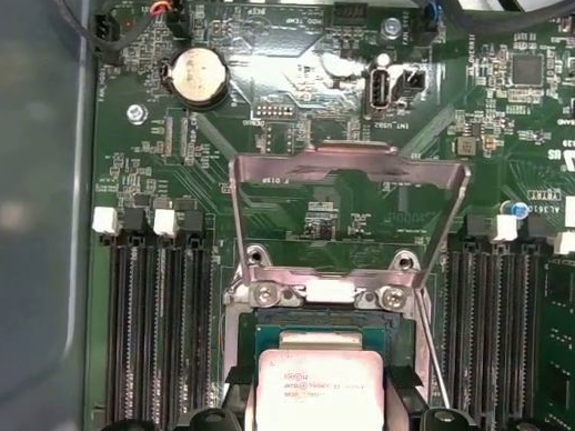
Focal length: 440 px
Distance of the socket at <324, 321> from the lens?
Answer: Roughly 0.157m.
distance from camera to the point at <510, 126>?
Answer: About 0.164m.
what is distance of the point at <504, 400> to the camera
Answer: It's 0.160m away.
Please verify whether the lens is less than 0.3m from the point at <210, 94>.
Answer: yes
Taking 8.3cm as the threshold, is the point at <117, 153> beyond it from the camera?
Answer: yes
